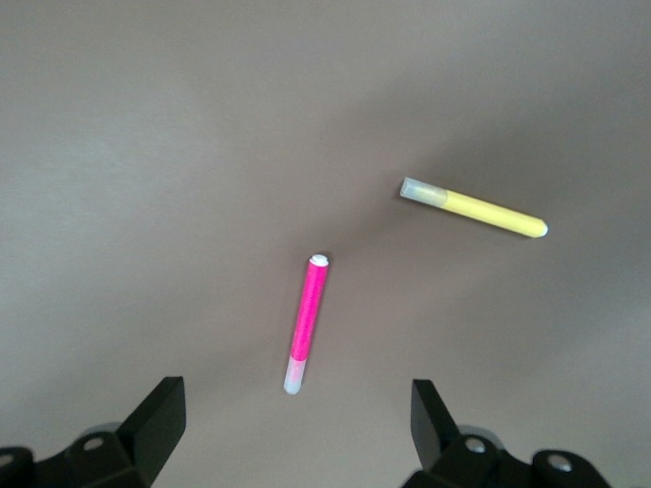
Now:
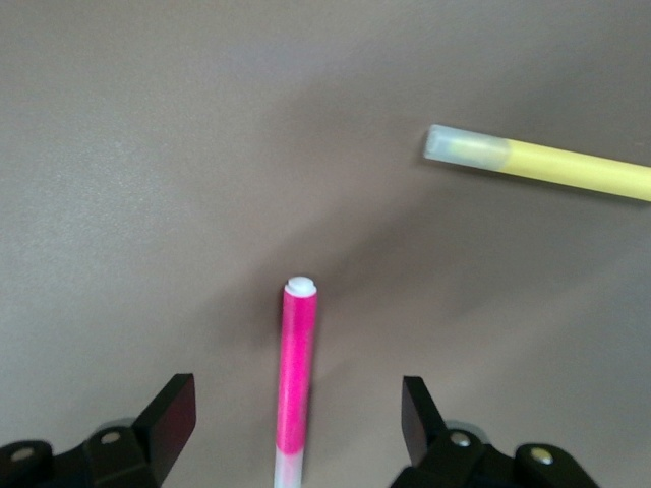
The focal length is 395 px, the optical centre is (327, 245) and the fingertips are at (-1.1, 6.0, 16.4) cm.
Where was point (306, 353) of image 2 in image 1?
[317, 299]
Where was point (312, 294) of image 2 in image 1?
[326, 265]
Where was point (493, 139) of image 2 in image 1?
[439, 189]
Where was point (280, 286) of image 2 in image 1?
[306, 257]
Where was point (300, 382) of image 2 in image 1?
[311, 317]
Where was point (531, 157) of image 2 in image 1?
[459, 202]
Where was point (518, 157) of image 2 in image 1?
[451, 201]
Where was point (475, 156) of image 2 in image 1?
[428, 198]
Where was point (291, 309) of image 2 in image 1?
[312, 273]
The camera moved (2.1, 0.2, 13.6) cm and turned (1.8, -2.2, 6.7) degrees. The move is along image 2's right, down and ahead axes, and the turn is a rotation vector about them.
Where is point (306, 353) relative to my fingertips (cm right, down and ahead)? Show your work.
Same point in image 1: (317, 299)
Lens distortion: small
Corrected for the turn = (317, 299) rotated by (-1.8, 2.2, -6.7) degrees = (339, 312)
Parallax in y = 312 - 353 = -41 px
Pixels from centre = 312 - 245 = 67 px
Depth = (focal length × move down - pixels from centre × move ahead) / parallax = (395 × 0.2 - 67 × 13.6) / (-41) = (79 - 911.2) / (-41) = -832.2 / (-41) = 20.3 cm
Right of the camera = (x - centre x) × depth / focal length = (306 - 327) × 20.3 / 395 = -1.1 cm
Down from the camera = (y - centre y) × depth / focal length = (353 - 245) × 20.3 / 395 = 5.6 cm
Offset = (right, down, depth) - fingertips = (-1.1, 5.6, 20.3) - (-1.1, 6.0, 16.4) = (0.0, -0.4, 3.9) cm
Is that point where the fingertips would close? no
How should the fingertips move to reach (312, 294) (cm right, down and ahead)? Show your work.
Same point in image 1: (326, 265)
Lens distortion: small
Corrected for the turn = (326, 265) rotated by (-1.8, 2.2, -6.7) degrees = (344, 277)
Parallax in x = 344 - 312 = 32 px
Pixels from centre = 344 - 327 = 17 px
Depth = (focal length × move right - pixels from centre × move ahead) / parallax = (395 × 2.1 - 17 × 13.6) / 32 = (829.5 - 231.2) / 32 = 598.3 / 32 = 18.7 cm
Right of the camera = (x - centre x) × depth / focal length = (312 - 327) × 18.7 / 395 = -0.7 cm
Down from the camera = (y - centre y) × depth / focal length = (294 - 245) × 18.7 / 395 = 2.3 cm
Offset = (right, down, depth) - fingertips = (-0.7, 2.3, 18.7) - (-1.1, 6.0, 16.4) = (0.4, -3.7, 2.3) cm
Is that point where the fingertips would close? no
